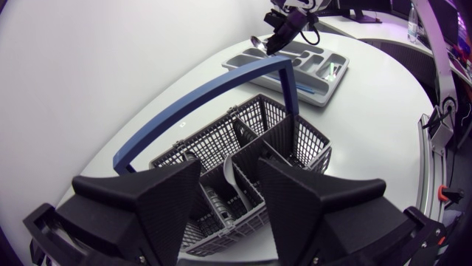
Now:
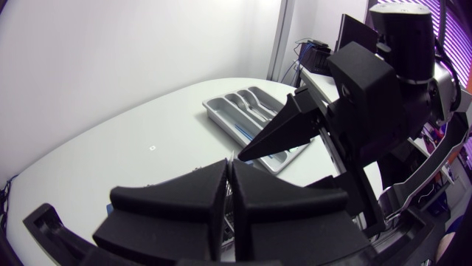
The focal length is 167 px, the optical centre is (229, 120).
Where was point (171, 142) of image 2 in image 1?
[201, 111]
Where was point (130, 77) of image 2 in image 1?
[141, 68]
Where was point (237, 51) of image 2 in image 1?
[239, 15]
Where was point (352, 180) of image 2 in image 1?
on the gripper
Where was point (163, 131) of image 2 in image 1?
hidden
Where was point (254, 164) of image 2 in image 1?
[297, 104]
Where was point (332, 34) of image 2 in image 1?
out of view
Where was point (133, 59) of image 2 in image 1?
[138, 50]
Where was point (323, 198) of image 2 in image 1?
on the gripper
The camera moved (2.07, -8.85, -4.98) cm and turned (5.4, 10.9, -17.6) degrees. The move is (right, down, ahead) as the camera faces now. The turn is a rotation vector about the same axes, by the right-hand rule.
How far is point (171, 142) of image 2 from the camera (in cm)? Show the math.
Match in image 1: (201, 111)
Lens distortion: small
Without the rotation = (201, 111) rotated by (-5.4, -10.9, 17.6) degrees = (169, 113)
Disparity in y = 113 - 142 = -29 px
Pixels from centre = 113 - 120 = -7 px
Depth = (focal length × move down - pixels from centre × move ahead) / disparity = (167 × (-8.85) - (-7) × (-4.98)) / (-29) = (-1477.95 - 34.86) / (-29) = -1512.81 / (-29) = 52.2 cm
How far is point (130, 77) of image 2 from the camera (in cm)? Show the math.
Match in image 1: (141, 68)
Lens distortion: too large to triangulate
Depth ≈ 57.6 cm
